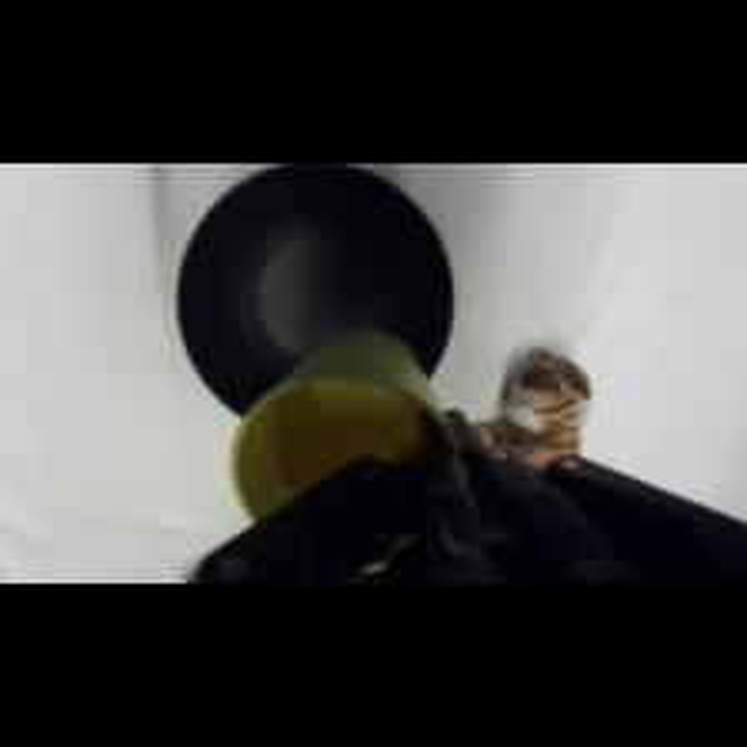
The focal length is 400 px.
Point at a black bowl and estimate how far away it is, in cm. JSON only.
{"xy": [308, 285], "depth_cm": 30.9}
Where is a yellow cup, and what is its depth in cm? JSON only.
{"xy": [335, 431], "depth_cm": 20.2}
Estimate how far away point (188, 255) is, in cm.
23.2
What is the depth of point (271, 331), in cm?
31.4
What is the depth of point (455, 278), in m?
0.322
